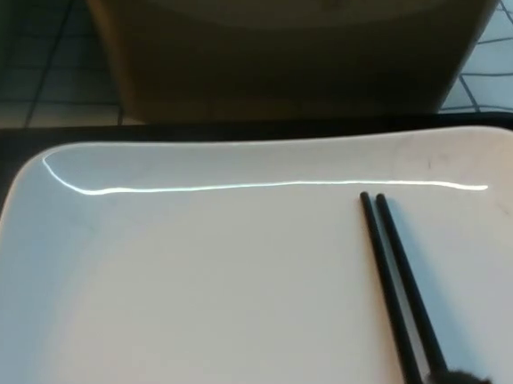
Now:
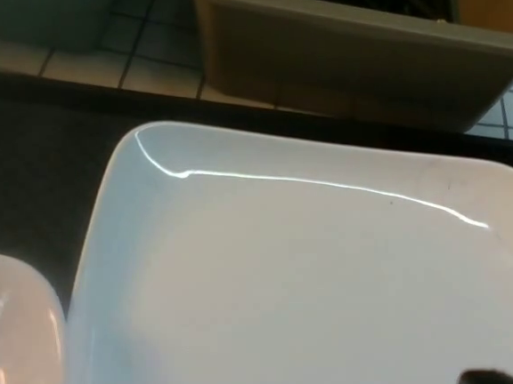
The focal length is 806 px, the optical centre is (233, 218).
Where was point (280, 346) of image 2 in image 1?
[262, 376]
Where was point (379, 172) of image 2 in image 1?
[344, 163]
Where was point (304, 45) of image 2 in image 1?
[225, 33]
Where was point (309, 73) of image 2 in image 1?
[239, 70]
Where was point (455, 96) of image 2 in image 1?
[412, 67]
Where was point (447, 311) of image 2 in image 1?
[464, 300]
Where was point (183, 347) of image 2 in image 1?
out of view
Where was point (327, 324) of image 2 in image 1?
[317, 340]
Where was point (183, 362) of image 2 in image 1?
out of view
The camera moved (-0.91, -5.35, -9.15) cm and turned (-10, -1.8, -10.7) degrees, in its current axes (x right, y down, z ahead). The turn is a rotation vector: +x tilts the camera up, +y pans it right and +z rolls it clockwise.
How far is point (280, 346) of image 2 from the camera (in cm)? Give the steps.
Same point in image 1: (262, 376)
Lens distortion: small
Corrected for the turn = (262, 376) rotated by (10, 1.8, 10.7) degrees = (270, 239)
Shift in y = 239 - 346 = -107 px
Pixels from centre = 239 - 218 = 21 px
Depth = (focal length × move down - pixels from centre × move ahead) / shift = (806 × (-5.35) - 21 × (-9.15)) / (-107) = (-4312.1 - (-192.15)) / (-107) = -4119.95 / (-107) = 38.5 cm
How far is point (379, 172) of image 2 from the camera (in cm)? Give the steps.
Same point in image 1: (344, 163)
Lens distortion: small
Corrected for the turn = (344, 163) rotated by (10, 1.8, 10.7) degrees = (395, 44)
Shift in y = 44 - 172 = -128 px
Pixels from centre = 44 - 218 = -174 px
Depth = (focal length × move down - pixels from centre × move ahead) / shift = (806 × (-5.35) - (-174) × (-9.15)) / (-128) = (-4312.1 - 1592.1) / (-128) = -5904.2 / (-128) = 46.1 cm
